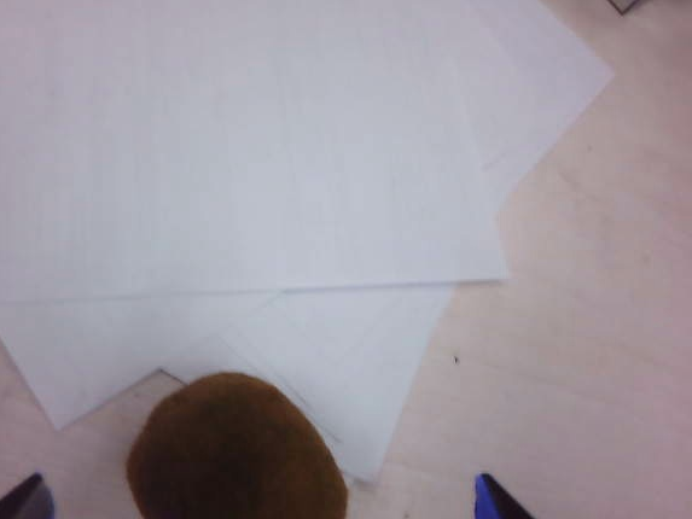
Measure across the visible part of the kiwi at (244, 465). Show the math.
Actual size ~ 6.3 cm
Endpoints: (127, 465), (336, 465)
Size in pixels = 336 - 127 = 209 px
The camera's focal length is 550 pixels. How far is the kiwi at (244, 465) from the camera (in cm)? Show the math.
Depth = focal length * actual size / size in pixels = 550 * 6.3 / 209 = 16.6 cm
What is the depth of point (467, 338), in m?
0.251
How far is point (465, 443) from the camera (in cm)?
23.3
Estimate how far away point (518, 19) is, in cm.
34.6
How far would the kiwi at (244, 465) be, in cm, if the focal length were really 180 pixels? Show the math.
Depth = focal length * actual size / size in pixels = 180 * 6.3 / 209 = 5.4 cm
